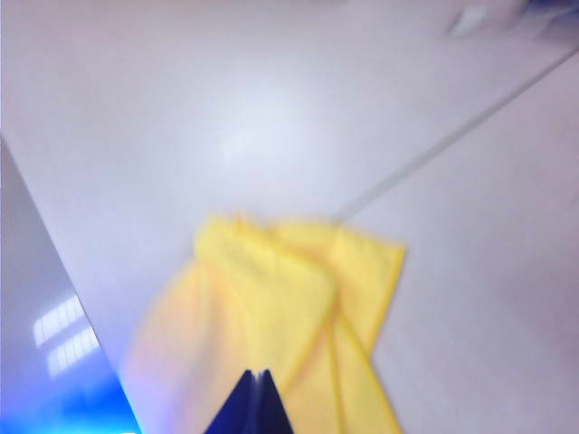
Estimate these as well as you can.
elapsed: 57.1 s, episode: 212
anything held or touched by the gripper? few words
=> can't tell, maybe the yellow cloth
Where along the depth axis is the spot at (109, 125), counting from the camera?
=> About 39.1 centimeters.
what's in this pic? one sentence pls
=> A blurry wrist-camera view of a crumpled yellow cloth on a pale surface, with a dark pointed shape at the bottom edge and a blue glow in the lower left corner.
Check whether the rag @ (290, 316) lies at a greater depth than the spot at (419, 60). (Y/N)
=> N.
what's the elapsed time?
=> 57.1 s
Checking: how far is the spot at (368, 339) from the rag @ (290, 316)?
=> About 5.8 centimeters.
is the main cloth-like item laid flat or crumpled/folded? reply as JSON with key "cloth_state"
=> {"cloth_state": "crumpled/folded"}
